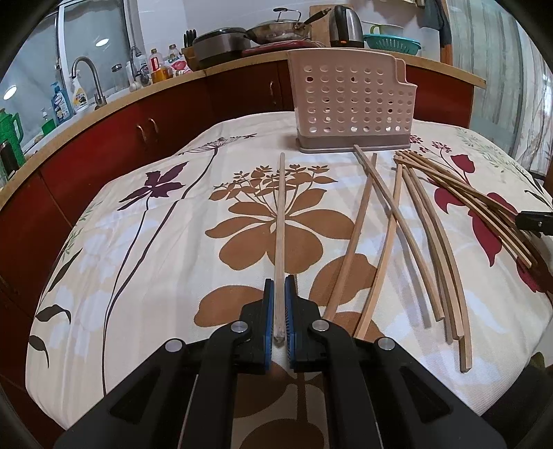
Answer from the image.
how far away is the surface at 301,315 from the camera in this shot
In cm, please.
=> Roughly 9.1 centimetres from the viewpoint.
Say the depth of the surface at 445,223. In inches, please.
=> 6.1 inches from the camera.
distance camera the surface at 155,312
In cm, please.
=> Approximately 13.4 centimetres.
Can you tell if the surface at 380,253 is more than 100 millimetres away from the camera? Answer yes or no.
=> Yes
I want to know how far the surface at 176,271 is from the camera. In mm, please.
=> Roughly 160 millimetres.
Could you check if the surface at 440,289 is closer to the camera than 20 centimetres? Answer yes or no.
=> Yes
